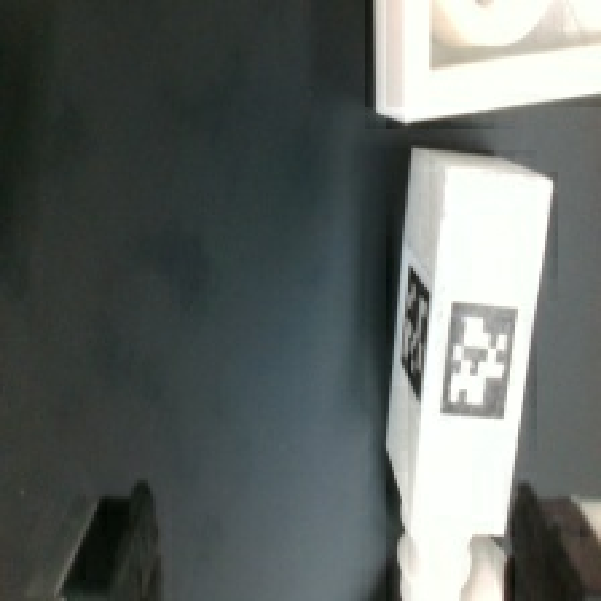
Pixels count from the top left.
Estimate the distance from the camera to the panel at column 484, row 55. No need to be exact.
119 millimeters.
Estimate the distance from the camera to the point at column 406, row 476. No need to be exact.
138 millimeters.
Estimate the distance from the camera to the point at column 44, row 173. No need to be exact.
134 millimeters.
Estimate the distance from the camera to the point at column 25, row 411. No need to be exact.
146 millimeters.
Estimate the distance from the camera to the point at column 301, row 548. No need to be exact.
165 millimeters.
Estimate the distance from the camera to the point at column 358, row 572. No need to be exact.
169 millimeters.
At what distance from the camera does the point at column 146, row 468 appear? No need to be exact.
154 millimeters.
